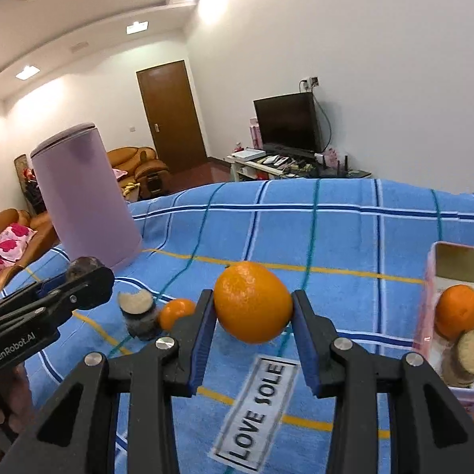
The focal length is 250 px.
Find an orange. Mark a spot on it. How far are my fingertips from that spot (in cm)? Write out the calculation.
Where the fingertips would meet: at (253, 301), depth ≈ 12.9 cm
Orange: at (254, 303), depth ≈ 10.1 cm
Forward = object depth − fingertip depth = 10.1 − 12.9 = -2.8 cm
Right of the fingertips ≈ 0.0 cm
Down from the fingertips ≈ -0.7 cm
Distance = √(forward² + right² + down²) = √((-2.8)² + 0.0² + (-0.7)²) = 2.9 cm
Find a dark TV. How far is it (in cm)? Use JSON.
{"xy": [289, 128], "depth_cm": 175.6}
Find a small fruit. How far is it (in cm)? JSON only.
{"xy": [176, 308], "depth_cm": 20.9}
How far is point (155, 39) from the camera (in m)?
3.092
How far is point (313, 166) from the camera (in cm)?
155.2
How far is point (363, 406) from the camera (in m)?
0.048
